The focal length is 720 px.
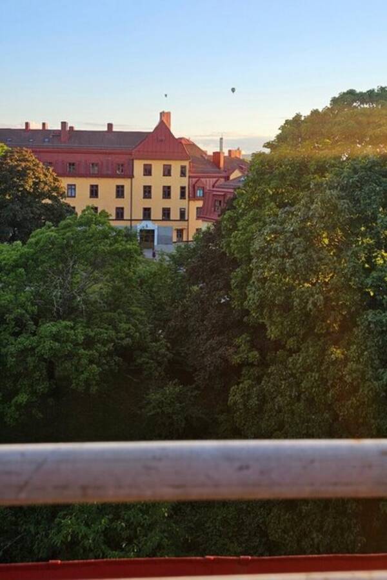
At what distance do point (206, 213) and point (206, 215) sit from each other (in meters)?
0.21

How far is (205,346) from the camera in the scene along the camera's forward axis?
17.4m

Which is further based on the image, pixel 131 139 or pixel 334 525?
pixel 131 139

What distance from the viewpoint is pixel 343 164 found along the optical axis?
1700 centimetres

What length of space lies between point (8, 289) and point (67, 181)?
112 ft

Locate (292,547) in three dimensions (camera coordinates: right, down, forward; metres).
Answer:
(1.79, 4.65, 13.08)

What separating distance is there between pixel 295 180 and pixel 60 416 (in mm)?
8941

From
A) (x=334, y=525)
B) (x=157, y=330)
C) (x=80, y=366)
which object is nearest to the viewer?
(x=334, y=525)

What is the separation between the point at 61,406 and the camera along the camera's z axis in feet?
66.0

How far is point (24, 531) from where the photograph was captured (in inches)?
521

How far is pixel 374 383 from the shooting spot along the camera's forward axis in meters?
12.2

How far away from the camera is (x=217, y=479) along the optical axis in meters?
1.58

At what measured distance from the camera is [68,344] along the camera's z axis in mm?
17156

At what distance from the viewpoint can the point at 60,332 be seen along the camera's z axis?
17.2m

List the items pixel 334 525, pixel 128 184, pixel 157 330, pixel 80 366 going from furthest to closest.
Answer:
1. pixel 128 184
2. pixel 157 330
3. pixel 80 366
4. pixel 334 525

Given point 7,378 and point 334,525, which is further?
point 7,378

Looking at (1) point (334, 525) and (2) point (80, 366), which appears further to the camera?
(2) point (80, 366)

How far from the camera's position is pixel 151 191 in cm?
5219

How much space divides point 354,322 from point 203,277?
278 inches

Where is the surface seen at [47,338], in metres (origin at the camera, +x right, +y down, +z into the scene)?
(-3.43, 1.14, 17.00)

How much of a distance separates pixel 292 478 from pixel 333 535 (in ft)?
38.8

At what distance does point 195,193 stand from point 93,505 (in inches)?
1683

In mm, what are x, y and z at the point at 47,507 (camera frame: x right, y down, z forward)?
(-2712, 4035, 13430)
